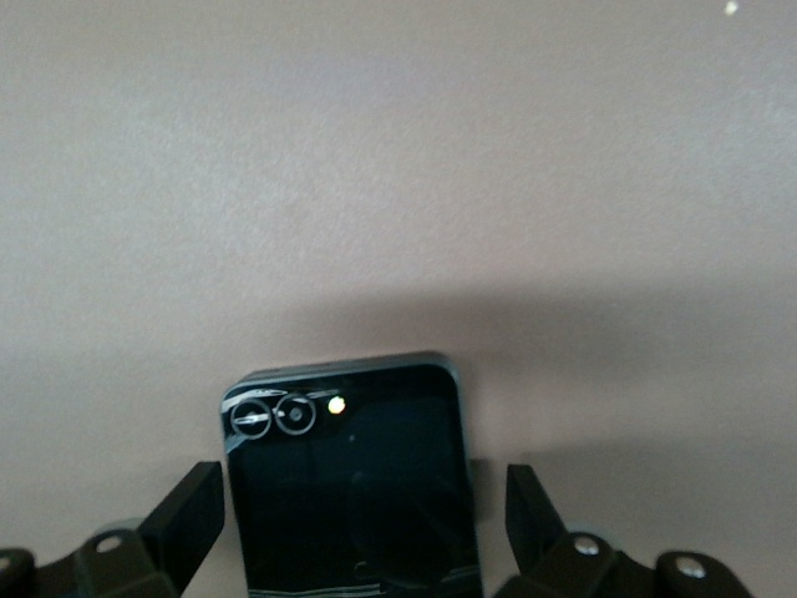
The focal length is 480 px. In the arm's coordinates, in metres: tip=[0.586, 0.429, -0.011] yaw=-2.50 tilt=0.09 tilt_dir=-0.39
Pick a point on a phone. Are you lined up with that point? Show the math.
Phone: at (346, 466)
Spot straight below the gripper: (369, 476)
Gap right in the picture: about -0.004 m
Gap up in the picture: about 0.013 m
Picture right, in the arm's axes = (cos(yaw), sin(yaw)) = (cos(-2.50), sin(-2.50)) = (-0.801, -0.598)
Picture up, in the arm's axes = (-sin(yaw), cos(yaw)) = (0.598, -0.801)
Move = gap right * picture right + gap up * picture up = -0.004 * (-0.801, -0.598) + 0.013 * (0.598, -0.801) = (0.011, -0.008) m
Goal = tip + move = (0.586, 0.429) + (0.011, -0.008) = (0.597, 0.421) m
Distance to move = sqrt(0.011^2 + (-0.008)^2) = 0.014 m
Lined up (within 0.02 m)? 0.014 < 0.02, so yes
